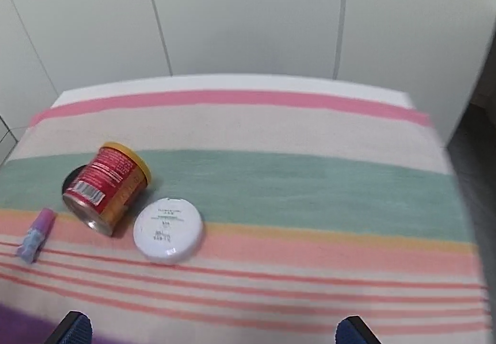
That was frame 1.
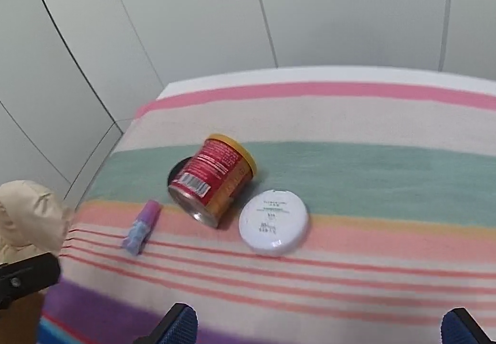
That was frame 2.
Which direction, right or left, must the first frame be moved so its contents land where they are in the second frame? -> Right
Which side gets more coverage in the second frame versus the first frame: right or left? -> Left
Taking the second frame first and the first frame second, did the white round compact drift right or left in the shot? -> Left
